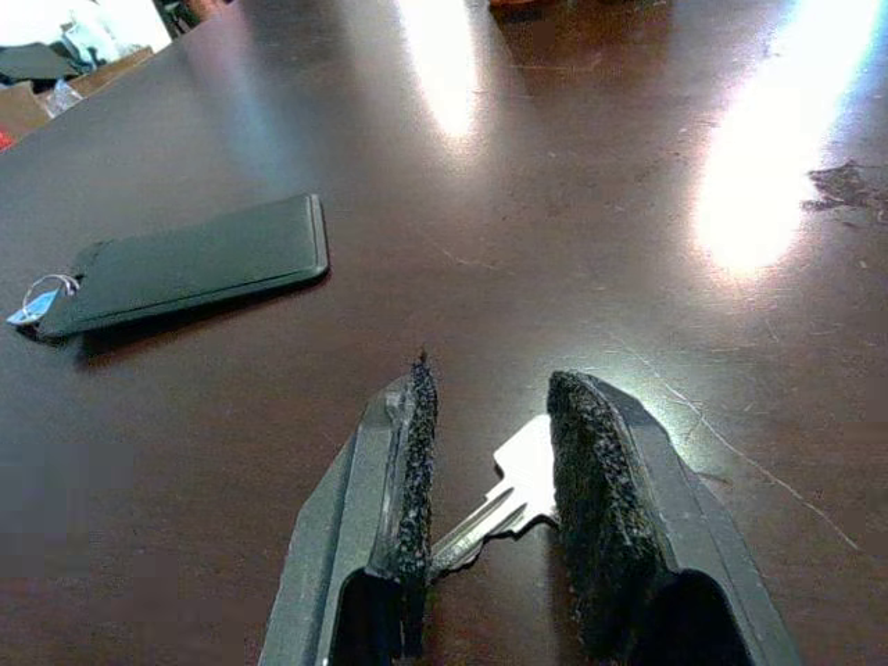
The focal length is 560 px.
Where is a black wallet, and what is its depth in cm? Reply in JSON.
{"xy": [186, 262], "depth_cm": 22.6}
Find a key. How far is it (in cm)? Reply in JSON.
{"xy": [509, 498], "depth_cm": 13.0}
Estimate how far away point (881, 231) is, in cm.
16.9
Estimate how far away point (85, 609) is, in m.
0.134
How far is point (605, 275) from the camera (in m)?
0.181
